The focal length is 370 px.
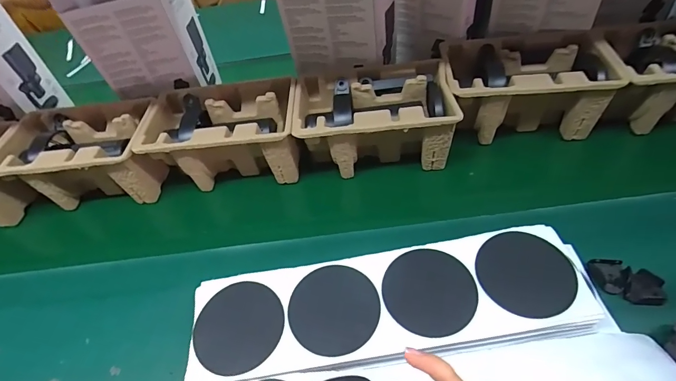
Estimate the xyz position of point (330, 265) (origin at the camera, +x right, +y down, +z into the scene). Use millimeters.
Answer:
(-9, 84, 416)

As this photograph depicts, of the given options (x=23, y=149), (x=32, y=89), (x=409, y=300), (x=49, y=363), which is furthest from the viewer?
(x=32, y=89)

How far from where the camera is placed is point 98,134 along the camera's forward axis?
1.966 feet

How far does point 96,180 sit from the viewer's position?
1.958 ft

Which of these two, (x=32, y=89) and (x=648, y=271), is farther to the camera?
(x=32, y=89)

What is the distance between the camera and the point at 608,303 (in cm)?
39.5

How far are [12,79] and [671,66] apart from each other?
1.052 metres

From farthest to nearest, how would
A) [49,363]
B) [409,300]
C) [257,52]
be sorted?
[257,52] → [49,363] → [409,300]

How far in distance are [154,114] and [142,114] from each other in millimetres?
27

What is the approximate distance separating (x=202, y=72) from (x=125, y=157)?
24.9 centimetres

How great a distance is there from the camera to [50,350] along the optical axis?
0.437m

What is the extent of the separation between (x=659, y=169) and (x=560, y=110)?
180 millimetres

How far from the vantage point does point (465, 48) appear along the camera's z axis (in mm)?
582

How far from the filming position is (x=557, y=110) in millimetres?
569

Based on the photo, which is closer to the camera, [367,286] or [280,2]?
[367,286]

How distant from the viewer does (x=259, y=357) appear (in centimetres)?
36.3

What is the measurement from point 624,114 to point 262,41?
2.784 feet

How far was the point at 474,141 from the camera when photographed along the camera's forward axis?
1.944 ft

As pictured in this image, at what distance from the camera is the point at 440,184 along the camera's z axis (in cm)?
57.4

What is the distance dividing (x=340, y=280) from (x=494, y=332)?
159 millimetres

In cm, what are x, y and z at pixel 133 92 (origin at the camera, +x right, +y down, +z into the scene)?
(-36.6, -17.6, 66.0)

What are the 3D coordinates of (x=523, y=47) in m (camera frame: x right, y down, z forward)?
(0.293, -0.226, 0.582)

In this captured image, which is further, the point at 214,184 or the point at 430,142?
the point at 214,184
